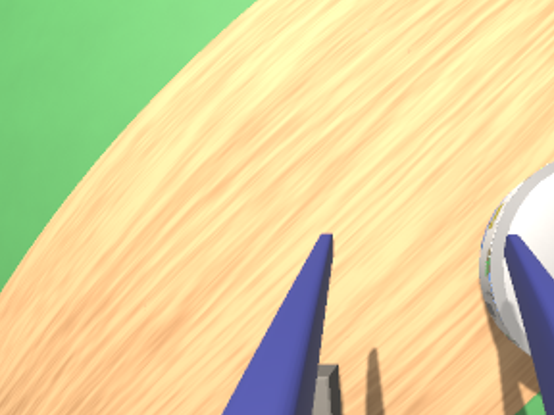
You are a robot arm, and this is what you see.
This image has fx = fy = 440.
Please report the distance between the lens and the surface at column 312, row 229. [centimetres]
19.4 cm.
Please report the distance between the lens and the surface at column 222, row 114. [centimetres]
21.5 cm.
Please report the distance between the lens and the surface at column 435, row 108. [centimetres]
18.5 cm.
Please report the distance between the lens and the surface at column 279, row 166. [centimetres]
20.2 cm.
